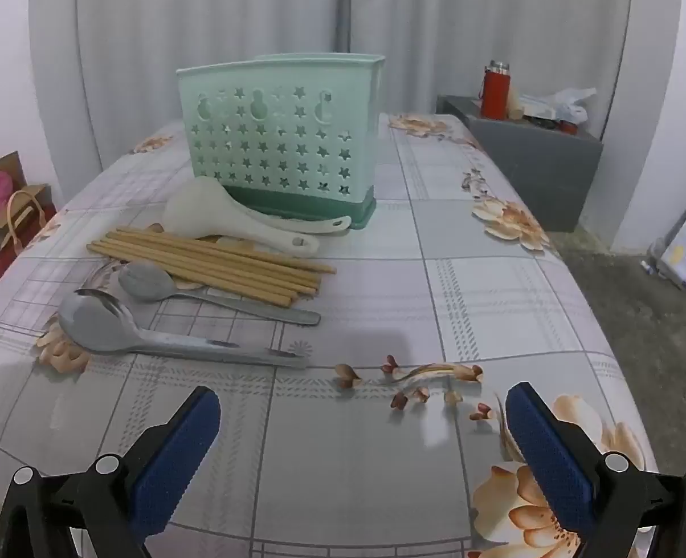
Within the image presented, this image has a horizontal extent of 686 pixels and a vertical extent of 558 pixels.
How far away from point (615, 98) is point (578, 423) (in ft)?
4.64

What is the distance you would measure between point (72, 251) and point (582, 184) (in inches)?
54.22

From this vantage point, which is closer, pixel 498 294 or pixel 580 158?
pixel 498 294

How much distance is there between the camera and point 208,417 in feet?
0.31

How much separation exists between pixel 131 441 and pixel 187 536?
6.2 cm

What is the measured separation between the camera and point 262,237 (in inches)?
10.68

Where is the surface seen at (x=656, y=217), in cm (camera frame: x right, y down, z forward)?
(124.3, -26.8, 96.4)

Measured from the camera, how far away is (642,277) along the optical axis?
0.98 m

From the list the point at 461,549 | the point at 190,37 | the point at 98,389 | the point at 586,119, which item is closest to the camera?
the point at 461,549

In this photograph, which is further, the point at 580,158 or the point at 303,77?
the point at 580,158

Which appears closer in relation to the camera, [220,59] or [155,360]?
[155,360]

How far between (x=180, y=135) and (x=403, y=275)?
0.51 meters

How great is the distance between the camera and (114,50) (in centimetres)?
82.6

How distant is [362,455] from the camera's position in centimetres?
15.0

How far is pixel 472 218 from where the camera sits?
1.004 ft

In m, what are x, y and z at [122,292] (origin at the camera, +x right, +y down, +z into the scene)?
(-0.174, 0.009, 0.236)

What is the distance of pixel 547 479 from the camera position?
0.07 m

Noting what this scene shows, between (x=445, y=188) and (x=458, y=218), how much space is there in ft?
0.21

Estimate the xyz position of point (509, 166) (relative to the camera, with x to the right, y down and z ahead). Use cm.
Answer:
(51.9, -36.1, 97.9)

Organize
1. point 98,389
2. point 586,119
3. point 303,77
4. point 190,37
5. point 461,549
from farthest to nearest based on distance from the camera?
point 586,119 → point 190,37 → point 303,77 → point 98,389 → point 461,549

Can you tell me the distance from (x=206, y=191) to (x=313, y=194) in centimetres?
9.5

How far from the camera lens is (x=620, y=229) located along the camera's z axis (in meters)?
1.02

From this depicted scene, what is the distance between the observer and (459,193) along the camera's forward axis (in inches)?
13.64
